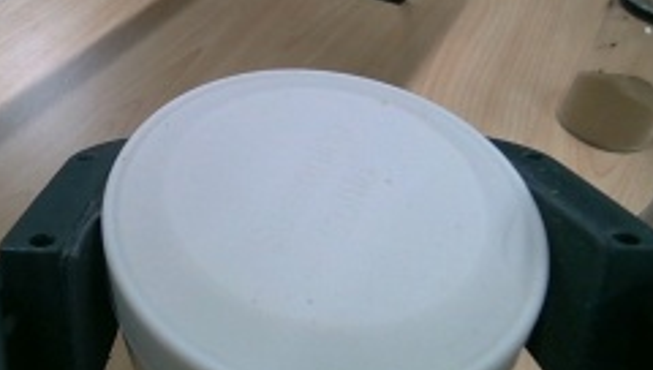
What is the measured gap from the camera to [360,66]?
472 mm

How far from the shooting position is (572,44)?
0.52 meters

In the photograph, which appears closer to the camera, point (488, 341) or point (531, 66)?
point (488, 341)

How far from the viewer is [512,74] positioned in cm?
48.4

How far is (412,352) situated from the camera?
0.214 ft

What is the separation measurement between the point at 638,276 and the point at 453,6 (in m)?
0.51

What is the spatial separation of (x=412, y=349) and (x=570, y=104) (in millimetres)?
413

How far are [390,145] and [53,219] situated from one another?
0.05 metres

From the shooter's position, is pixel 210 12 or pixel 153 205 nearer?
pixel 153 205

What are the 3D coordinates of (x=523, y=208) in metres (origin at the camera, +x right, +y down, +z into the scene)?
(0.026, 0.003, 0.085)

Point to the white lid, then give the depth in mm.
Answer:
[325, 227], 74 mm

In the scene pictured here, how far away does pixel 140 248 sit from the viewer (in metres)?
0.07

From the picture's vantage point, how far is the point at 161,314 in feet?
0.21

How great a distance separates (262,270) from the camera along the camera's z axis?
0.07 metres

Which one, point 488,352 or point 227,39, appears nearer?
point 488,352

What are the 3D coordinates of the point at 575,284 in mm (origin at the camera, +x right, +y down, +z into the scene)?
(31, 12, 80)

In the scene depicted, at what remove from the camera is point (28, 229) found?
7.1 centimetres

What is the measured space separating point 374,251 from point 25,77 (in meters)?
0.43
